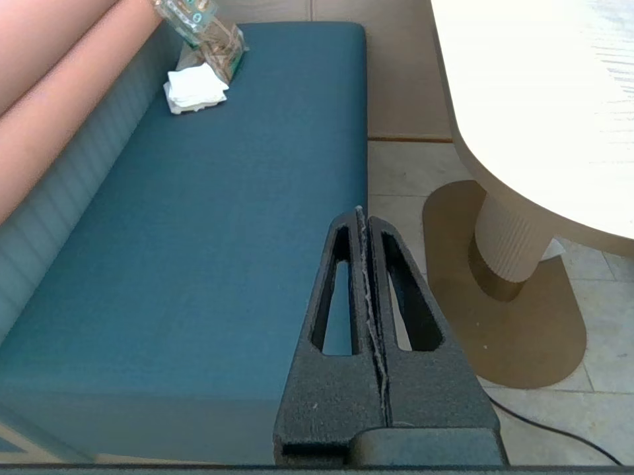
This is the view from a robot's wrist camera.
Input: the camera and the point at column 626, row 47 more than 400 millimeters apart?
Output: Yes
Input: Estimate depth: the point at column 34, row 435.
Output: Estimated at 72.3 centimeters.
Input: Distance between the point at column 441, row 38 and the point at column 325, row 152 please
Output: Straight line: 36.6 centimeters.
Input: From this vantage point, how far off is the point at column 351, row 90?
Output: 107.5 centimeters from the camera.
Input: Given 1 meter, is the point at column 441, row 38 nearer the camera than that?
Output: Yes
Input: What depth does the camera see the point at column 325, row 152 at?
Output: It's roughly 89.6 centimeters from the lens.
